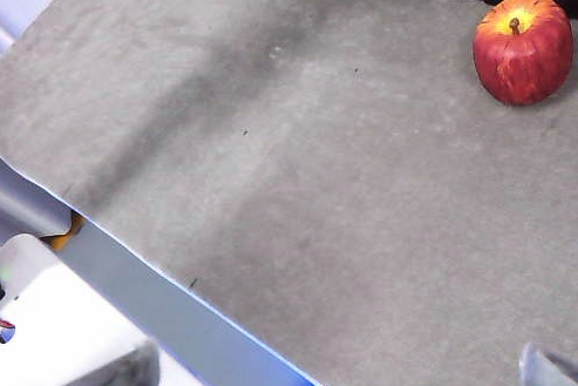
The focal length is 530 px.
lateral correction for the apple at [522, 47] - right
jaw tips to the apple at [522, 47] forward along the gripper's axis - 27.6cm
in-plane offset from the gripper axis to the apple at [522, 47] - right: 12.2cm and up: 7.4cm
